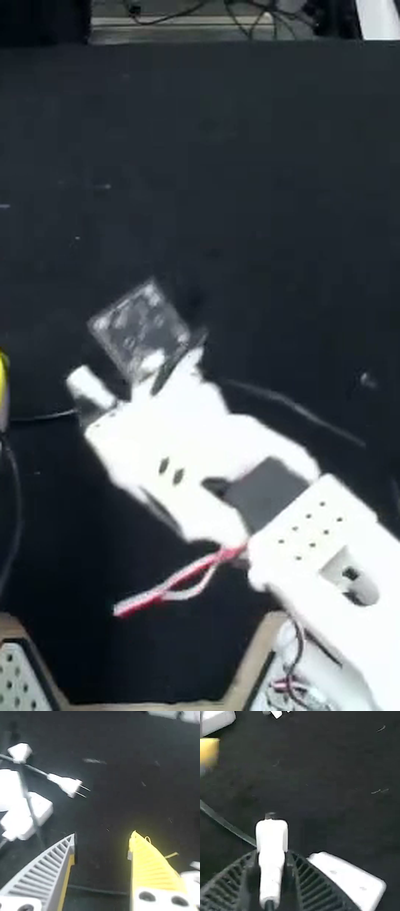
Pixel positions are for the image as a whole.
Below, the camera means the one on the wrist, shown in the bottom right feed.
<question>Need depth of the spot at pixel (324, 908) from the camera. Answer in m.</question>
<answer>0.090 meters</answer>
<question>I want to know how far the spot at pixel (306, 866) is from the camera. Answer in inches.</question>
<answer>4.7 inches</answer>
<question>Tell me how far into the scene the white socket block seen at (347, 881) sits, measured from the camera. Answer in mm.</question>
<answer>169 millimeters</answer>
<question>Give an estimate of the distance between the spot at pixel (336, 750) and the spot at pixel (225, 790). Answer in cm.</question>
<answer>10.0 centimeters</answer>
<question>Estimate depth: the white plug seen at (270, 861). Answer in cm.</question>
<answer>12.1 centimeters</answer>
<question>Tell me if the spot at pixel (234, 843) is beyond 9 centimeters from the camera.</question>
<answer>yes</answer>
